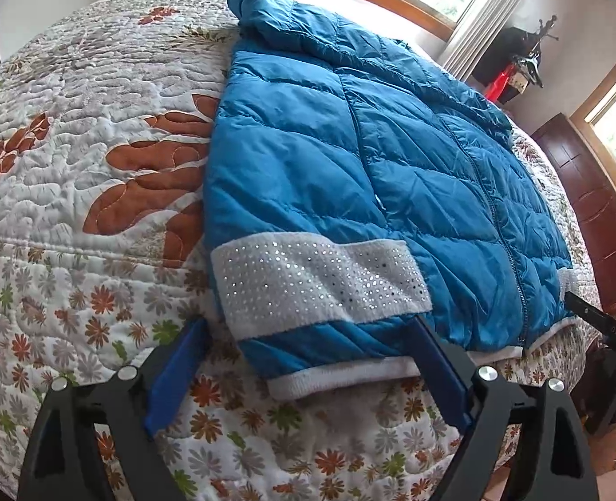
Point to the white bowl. Not in the image
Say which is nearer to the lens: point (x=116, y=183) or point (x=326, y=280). Point (x=326, y=280)
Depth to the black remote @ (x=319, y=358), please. Not found
